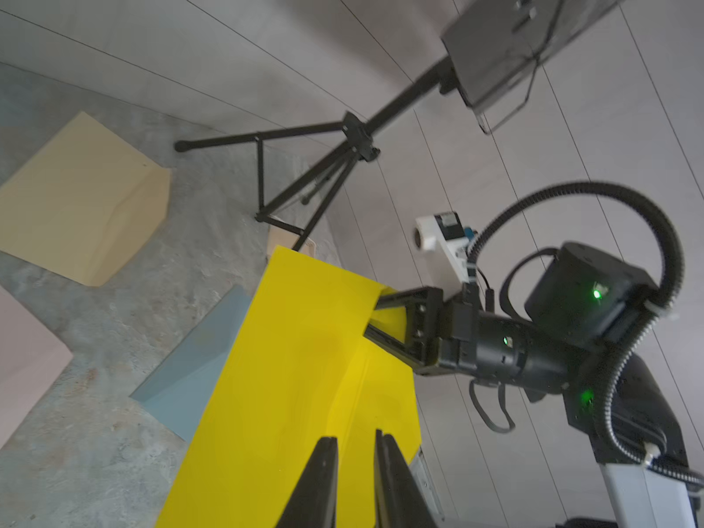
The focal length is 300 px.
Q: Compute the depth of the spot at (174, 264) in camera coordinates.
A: 45.0 cm
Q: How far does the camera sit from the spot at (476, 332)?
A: 23.6 cm
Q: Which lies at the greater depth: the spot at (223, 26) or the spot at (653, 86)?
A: the spot at (653, 86)
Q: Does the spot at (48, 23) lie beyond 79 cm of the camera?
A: nope
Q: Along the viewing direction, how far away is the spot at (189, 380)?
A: 41.1 cm
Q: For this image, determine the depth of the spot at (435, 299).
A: 25.9 cm
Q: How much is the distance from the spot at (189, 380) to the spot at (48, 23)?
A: 45.3 cm
